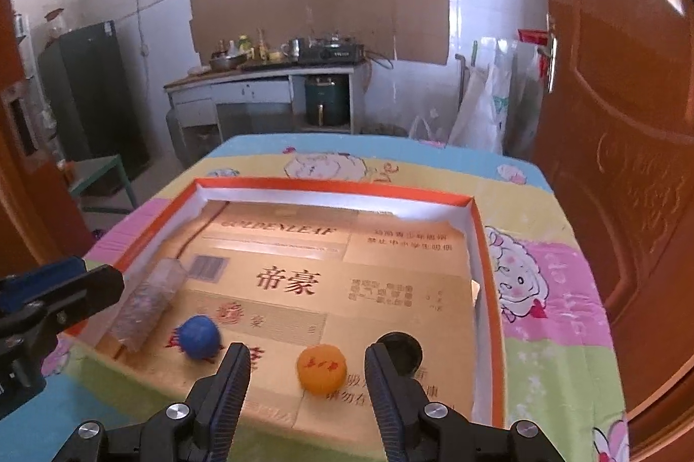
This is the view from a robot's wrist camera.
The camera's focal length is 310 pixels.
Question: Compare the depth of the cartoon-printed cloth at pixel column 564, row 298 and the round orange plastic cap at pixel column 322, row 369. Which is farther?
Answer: The cartoon-printed cloth is deeper.

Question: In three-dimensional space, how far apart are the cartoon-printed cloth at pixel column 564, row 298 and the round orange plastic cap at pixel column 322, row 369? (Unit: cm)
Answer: They're about 21.7 cm apart.

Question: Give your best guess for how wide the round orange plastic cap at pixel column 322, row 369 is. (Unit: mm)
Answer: Best guess: 30 mm.

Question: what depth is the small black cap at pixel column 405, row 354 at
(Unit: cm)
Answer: It's roughly 17.6 cm from the lens.

